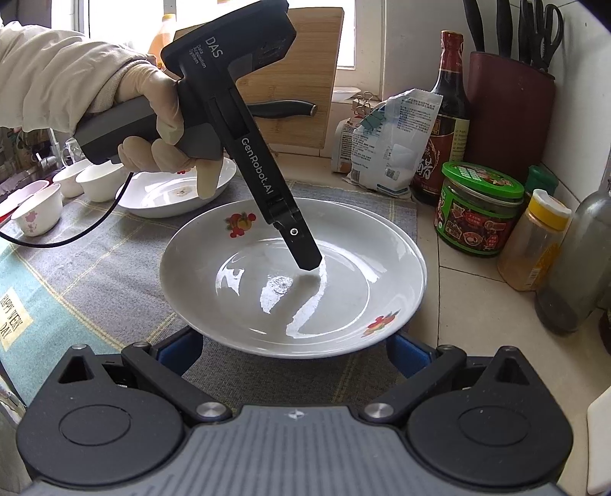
Which is the more distant of the spot at pixel x=299, y=186 and the spot at pixel x=513, y=244?
A: the spot at pixel x=513, y=244
B: the spot at pixel x=299, y=186
Answer: B
Depth to the spot at pixel x=214, y=82, please.
A: 8.1 cm
B: 13.9 cm
C: 4.7 cm
Answer: B
How far is the spot at pixel x=188, y=209 from where the picture was taken?
A: 108.8 cm
B: 49.5 cm
C: 73.4 cm
D: 33.3 cm
Answer: D
What distance separates the spot at pixel x=109, y=287 from the camera?
A: 69.4 cm
B: 41.2 cm
C: 24.5 cm
D: 14.6 cm
Answer: C
What is the distance between the spot at pixel x=214, y=145 and the spot at pixel x=188, y=209, measured point to point?
A: 23.6 cm
B: 34.9 cm
C: 16.0 cm
D: 10.8 cm
Answer: C
